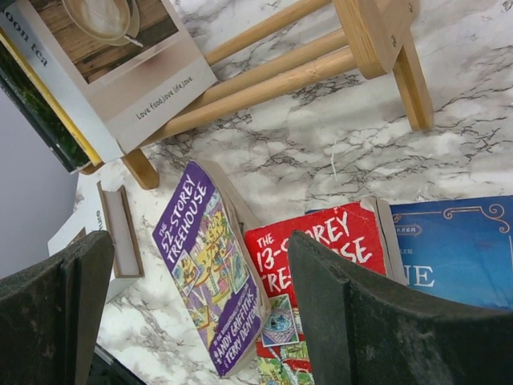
1. Estimate the distance from the fingertips to the blue book at <465, 237>. Report lengths in inches.
6.9
